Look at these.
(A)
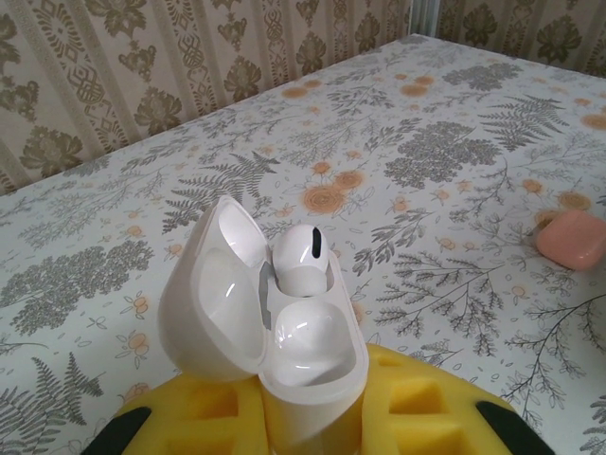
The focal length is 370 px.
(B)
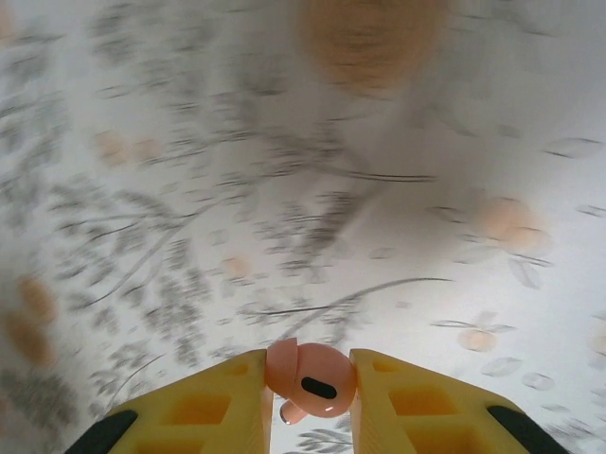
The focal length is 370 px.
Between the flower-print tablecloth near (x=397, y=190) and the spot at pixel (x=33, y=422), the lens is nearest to the flower-print tablecloth near (x=397, y=190).
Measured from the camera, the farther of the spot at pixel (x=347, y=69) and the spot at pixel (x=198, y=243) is the spot at pixel (x=198, y=243).
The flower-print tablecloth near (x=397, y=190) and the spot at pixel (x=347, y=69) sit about 3.7 cm from each other.
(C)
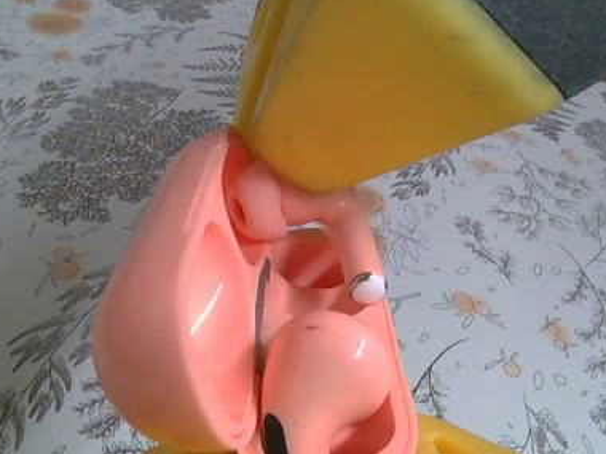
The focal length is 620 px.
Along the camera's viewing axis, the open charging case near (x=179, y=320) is 5.9 cm out.
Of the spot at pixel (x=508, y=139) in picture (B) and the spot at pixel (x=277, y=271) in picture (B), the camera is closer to the spot at pixel (x=508, y=139) in picture (B).
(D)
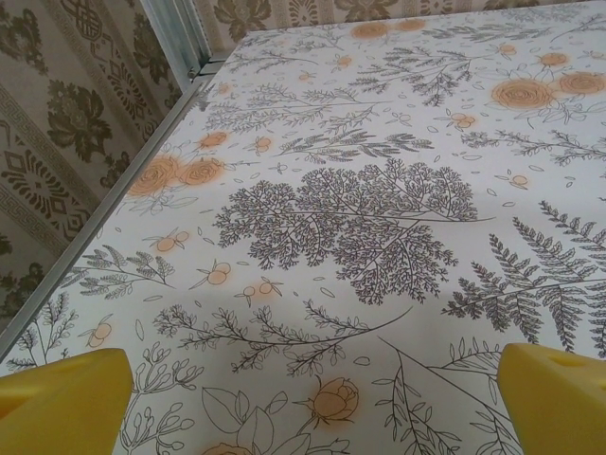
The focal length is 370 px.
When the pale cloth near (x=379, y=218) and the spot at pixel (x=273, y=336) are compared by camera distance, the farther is the pale cloth near (x=379, y=218).
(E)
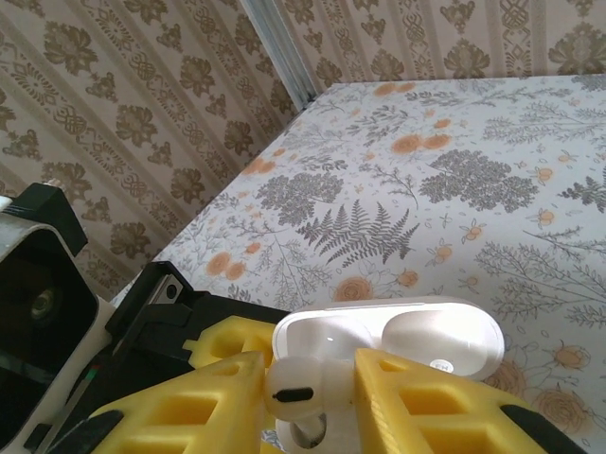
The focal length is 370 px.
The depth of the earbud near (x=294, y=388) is 8.2 cm.
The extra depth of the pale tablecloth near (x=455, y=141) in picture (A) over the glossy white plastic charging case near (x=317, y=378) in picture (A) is 37.6 cm.
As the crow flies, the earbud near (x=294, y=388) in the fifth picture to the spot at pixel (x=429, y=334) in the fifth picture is 3.7 cm.
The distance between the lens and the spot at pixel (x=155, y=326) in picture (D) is 19.3 cm.
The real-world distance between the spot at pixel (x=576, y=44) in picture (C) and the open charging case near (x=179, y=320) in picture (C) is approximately 5.7 cm.
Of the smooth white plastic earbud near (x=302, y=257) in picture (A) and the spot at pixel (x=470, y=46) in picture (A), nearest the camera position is the smooth white plastic earbud near (x=302, y=257) in picture (A).
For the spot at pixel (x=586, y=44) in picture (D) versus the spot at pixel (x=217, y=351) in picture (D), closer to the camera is the spot at pixel (x=217, y=351) in picture (D).
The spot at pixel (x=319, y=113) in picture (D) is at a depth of 29.7 cm.
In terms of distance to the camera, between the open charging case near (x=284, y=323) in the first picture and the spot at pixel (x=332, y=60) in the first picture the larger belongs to the spot at pixel (x=332, y=60) in the first picture.
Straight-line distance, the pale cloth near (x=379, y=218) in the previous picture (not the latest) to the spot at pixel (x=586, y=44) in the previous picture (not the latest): 24.5 cm.
